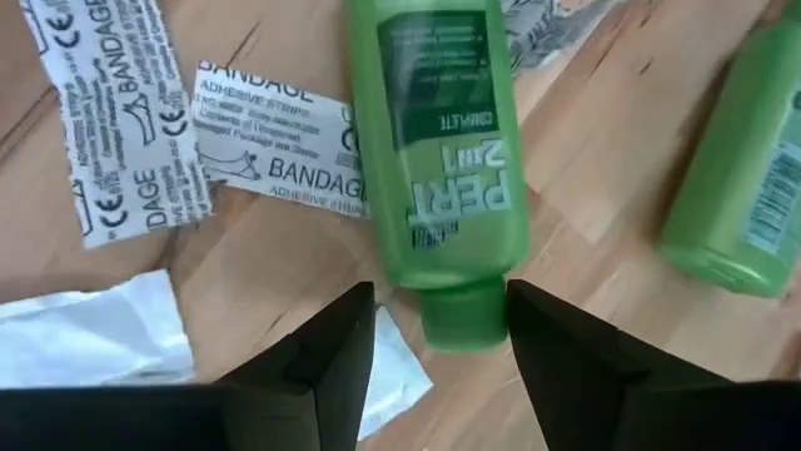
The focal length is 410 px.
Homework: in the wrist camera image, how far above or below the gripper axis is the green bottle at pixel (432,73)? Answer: 55mm up.
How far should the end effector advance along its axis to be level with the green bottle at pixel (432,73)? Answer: 10mm.
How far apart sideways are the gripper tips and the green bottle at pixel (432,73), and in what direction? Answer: 5mm to the left.
